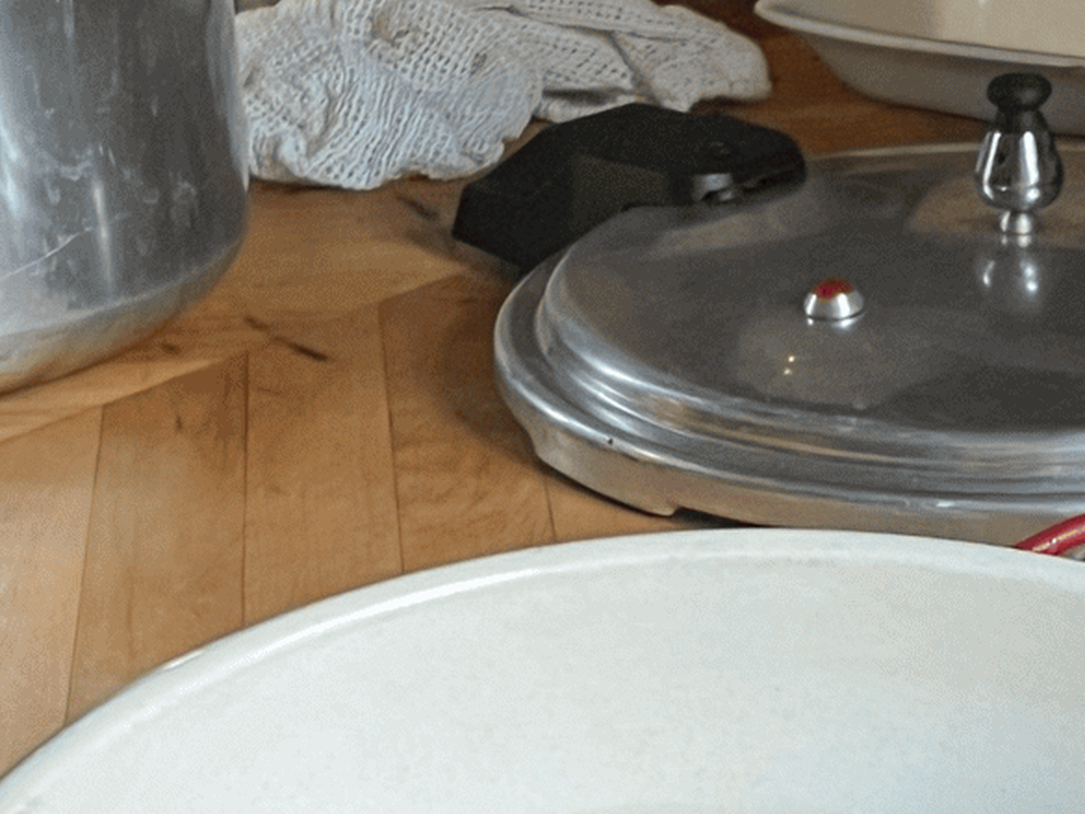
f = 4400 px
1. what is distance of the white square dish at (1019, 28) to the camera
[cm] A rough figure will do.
~168cm
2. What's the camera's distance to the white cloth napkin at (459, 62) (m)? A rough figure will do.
~1.61m
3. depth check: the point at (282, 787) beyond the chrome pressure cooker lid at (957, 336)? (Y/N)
N
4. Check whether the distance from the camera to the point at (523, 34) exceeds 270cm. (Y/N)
N
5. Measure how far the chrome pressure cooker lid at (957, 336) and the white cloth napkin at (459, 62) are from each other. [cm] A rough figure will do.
~33cm
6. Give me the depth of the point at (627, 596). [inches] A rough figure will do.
~41in
